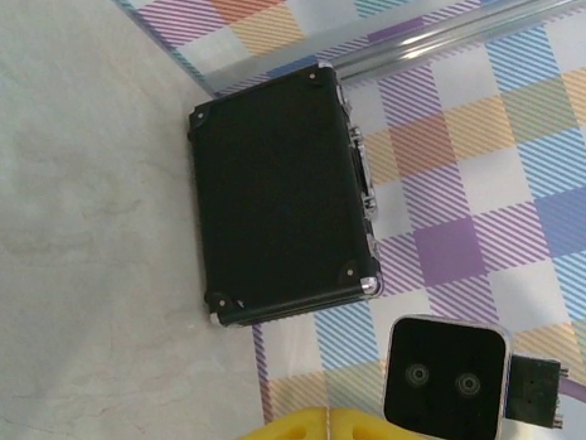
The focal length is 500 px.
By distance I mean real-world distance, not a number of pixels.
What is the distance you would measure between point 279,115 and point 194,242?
19.1 centimetres

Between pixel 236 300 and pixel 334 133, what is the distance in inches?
9.03

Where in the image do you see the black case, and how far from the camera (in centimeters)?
[282, 198], 59.4 centimeters

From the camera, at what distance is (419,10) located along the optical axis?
75.4 cm

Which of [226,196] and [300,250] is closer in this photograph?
[300,250]

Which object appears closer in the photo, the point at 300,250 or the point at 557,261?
the point at 300,250

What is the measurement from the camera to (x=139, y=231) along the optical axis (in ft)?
1.73

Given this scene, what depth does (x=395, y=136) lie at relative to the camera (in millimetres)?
789

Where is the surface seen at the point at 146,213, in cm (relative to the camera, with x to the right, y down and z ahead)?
(-15.8, -0.6, 54.9)

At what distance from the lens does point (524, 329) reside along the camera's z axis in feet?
2.12

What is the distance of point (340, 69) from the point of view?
826 millimetres

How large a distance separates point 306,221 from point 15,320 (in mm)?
311

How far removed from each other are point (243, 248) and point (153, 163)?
0.14 m

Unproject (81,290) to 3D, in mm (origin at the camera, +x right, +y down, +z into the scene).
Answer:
(-180, 60, 429)

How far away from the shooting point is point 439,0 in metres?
0.74

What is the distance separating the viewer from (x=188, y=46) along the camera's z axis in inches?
29.67

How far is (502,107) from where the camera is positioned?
2.422ft

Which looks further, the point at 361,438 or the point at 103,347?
the point at 103,347
